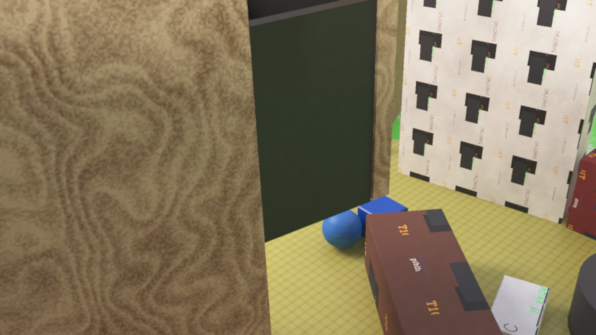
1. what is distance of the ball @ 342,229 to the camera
Around 0.621 m
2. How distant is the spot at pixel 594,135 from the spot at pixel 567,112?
Around 1.702 m
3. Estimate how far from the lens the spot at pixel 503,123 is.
Around 0.655 m
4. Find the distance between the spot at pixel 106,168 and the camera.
Around 0.256 m
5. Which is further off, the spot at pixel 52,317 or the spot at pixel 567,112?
The spot at pixel 567,112
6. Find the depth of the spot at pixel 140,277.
Around 0.288 m
